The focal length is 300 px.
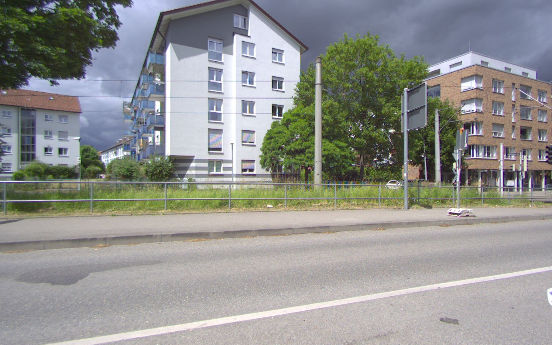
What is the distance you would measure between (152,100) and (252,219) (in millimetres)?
32289

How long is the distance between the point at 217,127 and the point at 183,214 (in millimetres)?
20143

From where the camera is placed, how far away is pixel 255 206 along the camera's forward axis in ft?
33.4

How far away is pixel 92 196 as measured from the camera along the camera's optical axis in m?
9.18

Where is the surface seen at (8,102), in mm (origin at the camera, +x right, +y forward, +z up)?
(-41871, 46114, 10457)

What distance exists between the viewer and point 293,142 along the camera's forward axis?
78.1 ft

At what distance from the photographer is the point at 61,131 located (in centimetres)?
5095

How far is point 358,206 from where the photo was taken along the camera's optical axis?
11.2 meters

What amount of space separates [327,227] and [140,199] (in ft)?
20.1

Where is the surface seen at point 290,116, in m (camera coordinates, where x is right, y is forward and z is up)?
(1.22, 26.20, 4.74)

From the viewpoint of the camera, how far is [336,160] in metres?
24.2

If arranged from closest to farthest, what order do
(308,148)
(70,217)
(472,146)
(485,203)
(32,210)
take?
1. (70,217)
2. (32,210)
3. (485,203)
4. (308,148)
5. (472,146)

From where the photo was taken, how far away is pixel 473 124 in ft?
124

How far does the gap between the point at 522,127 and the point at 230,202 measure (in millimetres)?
50517

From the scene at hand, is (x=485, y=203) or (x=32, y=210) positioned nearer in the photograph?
(x=32, y=210)

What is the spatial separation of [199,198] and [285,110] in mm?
19293

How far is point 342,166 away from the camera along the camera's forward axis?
2502cm

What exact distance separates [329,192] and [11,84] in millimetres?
15547

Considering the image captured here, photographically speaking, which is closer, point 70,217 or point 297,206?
point 70,217

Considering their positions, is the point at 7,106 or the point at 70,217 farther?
the point at 7,106

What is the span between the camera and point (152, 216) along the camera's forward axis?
8064 millimetres

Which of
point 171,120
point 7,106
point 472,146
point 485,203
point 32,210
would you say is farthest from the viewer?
point 7,106

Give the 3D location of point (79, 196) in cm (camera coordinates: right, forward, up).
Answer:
(-615, 926, -71)
